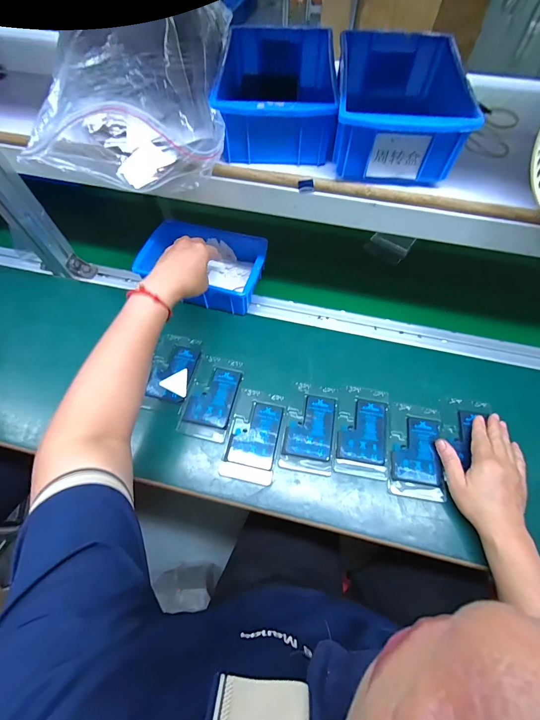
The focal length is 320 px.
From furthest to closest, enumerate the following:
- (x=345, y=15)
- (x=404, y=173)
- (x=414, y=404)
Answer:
(x=345, y=15)
(x=414, y=404)
(x=404, y=173)

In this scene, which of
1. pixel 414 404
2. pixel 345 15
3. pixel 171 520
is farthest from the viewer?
pixel 345 15

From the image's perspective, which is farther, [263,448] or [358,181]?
[263,448]

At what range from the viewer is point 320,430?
0.456m

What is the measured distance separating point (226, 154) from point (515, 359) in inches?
20.81

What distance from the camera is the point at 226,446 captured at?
448 mm

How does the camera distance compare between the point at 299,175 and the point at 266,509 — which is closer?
the point at 299,175

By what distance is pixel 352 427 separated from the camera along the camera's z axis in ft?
1.500

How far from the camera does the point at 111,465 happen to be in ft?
1.054

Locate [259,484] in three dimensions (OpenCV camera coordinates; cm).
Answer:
(-1.4, 16.7, 42.4)

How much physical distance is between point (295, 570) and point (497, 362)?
46.9cm

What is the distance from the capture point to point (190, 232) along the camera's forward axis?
22.23 inches

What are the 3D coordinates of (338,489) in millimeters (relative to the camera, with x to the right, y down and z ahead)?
(92, 173, 423)

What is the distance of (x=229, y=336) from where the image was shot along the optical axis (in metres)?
0.524

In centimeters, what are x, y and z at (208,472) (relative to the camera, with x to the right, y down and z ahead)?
(-8.4, 15.4, 43.2)

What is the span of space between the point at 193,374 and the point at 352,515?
11.84 inches

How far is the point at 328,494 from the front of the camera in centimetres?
42.1

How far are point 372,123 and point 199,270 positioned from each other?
0.250 m

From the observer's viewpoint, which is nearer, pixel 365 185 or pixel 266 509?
pixel 365 185

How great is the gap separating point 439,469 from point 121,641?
1.329ft

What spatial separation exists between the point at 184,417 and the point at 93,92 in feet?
1.343

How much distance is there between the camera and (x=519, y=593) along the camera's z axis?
342 mm

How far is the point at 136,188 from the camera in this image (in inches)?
13.71
